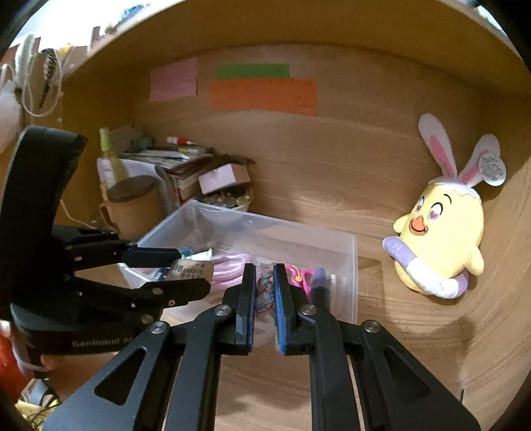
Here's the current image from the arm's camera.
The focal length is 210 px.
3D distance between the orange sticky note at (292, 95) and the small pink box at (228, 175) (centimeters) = 17.9
